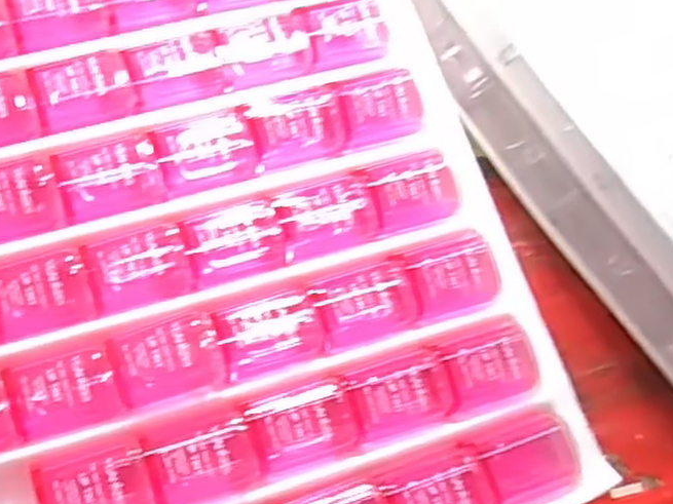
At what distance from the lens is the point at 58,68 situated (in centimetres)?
30.6

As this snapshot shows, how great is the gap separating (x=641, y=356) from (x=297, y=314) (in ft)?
0.626

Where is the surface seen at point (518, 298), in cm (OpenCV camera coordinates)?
(7.5, 2.2, 34.7)

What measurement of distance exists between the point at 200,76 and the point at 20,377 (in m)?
0.155

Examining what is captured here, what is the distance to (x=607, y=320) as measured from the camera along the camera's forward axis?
0.403 meters

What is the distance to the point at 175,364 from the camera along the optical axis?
10.83 inches

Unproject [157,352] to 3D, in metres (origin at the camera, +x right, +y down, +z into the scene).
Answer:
(-0.070, 0.039, 0.275)

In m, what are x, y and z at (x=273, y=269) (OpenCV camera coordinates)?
(-0.029, 0.008, 0.315)

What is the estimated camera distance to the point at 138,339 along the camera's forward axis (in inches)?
10.96

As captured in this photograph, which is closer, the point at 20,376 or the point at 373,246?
the point at 20,376

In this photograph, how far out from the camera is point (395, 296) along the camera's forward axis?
1.052 ft

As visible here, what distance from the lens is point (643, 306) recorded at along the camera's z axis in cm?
41.1

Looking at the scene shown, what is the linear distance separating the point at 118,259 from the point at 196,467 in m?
0.089

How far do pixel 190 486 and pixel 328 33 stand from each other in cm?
21.3

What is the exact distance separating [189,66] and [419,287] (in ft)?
0.455

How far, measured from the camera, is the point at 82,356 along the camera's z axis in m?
0.270

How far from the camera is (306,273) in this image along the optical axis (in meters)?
0.316

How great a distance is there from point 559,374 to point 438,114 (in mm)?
127

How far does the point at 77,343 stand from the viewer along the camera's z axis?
273mm
